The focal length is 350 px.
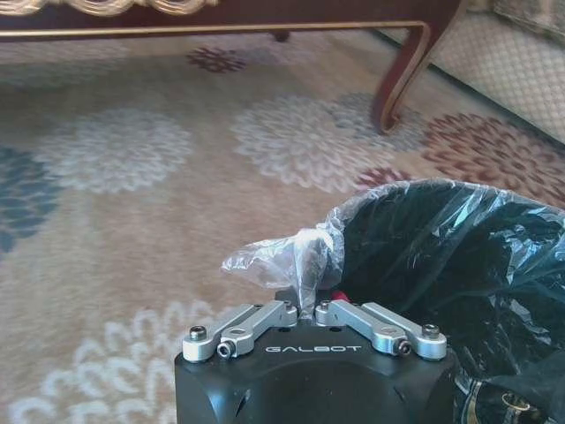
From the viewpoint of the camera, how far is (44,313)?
0.53 meters

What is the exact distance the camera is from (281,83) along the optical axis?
1167mm

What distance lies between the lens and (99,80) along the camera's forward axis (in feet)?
3.35

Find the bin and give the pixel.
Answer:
(441, 266)

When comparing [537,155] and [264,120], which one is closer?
[264,120]

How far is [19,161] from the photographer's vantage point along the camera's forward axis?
2.453 ft

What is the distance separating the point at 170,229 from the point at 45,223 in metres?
0.23

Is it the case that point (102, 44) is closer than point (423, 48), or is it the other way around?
point (423, 48)

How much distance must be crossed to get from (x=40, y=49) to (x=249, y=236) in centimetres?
99.2

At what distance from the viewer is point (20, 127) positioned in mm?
824

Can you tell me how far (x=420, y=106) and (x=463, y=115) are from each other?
157 millimetres

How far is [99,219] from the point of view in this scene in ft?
2.20

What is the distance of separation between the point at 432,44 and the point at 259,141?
494 mm

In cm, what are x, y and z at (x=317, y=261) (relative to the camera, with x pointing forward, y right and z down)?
(17.8, 1.7, 2.3)

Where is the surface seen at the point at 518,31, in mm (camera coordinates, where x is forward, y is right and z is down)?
(1084, 735, -582)

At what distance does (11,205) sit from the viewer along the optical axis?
663 mm

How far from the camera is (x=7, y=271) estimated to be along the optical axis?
1.868 feet

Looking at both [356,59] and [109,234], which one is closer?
[109,234]
